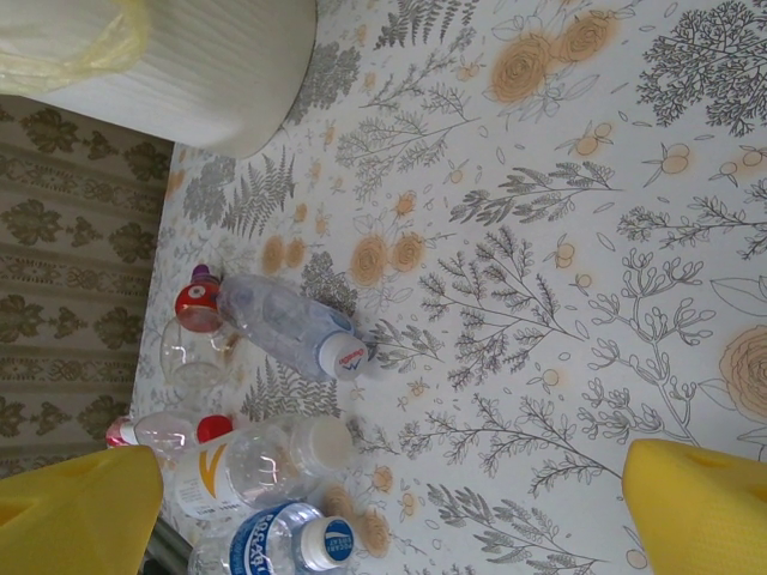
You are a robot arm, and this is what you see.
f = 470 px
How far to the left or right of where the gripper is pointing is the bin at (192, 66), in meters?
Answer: Probably 0.172m to the left.
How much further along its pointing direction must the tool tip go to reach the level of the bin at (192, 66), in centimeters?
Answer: It's 39.0cm.
